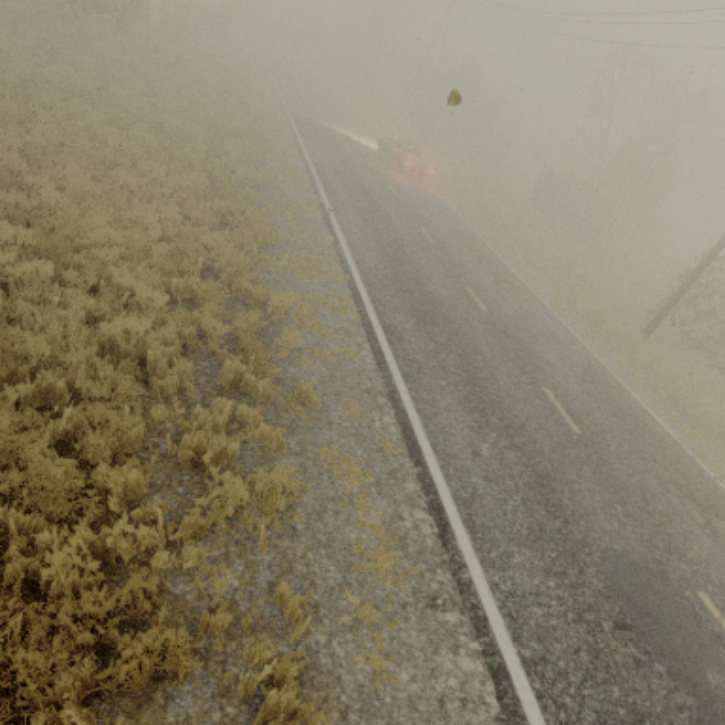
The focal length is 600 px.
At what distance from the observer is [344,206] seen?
754 inches

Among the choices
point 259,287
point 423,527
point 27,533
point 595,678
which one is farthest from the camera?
point 259,287

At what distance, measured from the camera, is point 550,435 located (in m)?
10.7

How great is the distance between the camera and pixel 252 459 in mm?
7453

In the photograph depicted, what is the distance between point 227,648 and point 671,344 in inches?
820

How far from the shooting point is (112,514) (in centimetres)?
616

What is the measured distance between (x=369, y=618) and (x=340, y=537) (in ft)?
3.36

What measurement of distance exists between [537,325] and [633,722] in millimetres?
11418

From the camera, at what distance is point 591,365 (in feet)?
50.6

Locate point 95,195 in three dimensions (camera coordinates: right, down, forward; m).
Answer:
(-5.19, -3.28, 11.74)

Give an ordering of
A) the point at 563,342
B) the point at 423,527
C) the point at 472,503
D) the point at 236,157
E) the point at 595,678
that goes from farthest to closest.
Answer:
the point at 236,157
the point at 563,342
the point at 472,503
the point at 423,527
the point at 595,678

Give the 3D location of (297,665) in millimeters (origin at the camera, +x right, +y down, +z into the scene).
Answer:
(-525, 2466, 5110)

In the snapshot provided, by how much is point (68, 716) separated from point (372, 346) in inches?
311

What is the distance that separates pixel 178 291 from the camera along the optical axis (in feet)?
33.7

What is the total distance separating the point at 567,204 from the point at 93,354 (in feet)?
111

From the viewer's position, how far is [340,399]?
9463 millimetres

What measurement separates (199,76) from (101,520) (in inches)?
1140

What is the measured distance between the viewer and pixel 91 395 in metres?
7.04

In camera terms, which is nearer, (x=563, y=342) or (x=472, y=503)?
(x=472, y=503)

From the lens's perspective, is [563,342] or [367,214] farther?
[367,214]

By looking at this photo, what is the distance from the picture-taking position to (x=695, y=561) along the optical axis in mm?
9034

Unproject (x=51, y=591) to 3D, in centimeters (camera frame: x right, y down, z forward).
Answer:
(-247, 181, 499)

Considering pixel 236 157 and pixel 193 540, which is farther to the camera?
pixel 236 157
